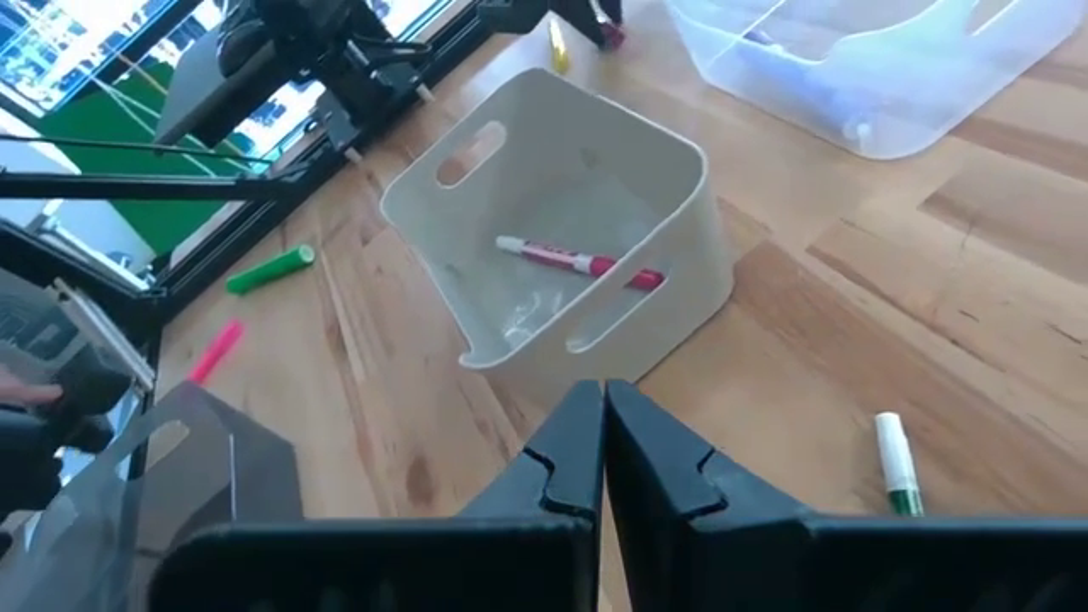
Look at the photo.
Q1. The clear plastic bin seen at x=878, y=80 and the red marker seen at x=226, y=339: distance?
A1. The distance of the clear plastic bin seen at x=878, y=80 from the red marker seen at x=226, y=339 is about 56.3 cm.

